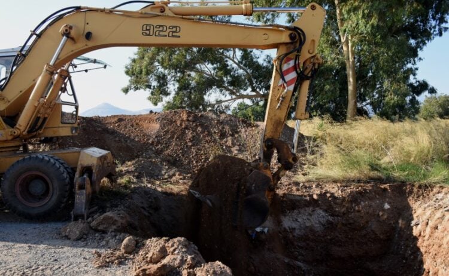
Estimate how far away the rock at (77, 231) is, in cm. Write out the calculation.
Opposite edges: (61, 230), (89, 230)
True size ≈ 35.9 cm
Apparent size = 89 - 61 = 28 px
Focal length ≈ 410 px
Distance from the camera = focal length · true size / apparent size = 410 · 35.9 / 28 = 525.7 cm
